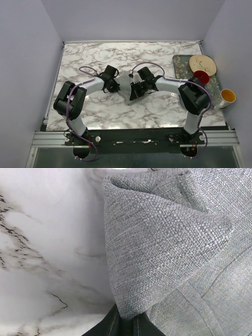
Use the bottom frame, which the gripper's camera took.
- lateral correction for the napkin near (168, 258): Right
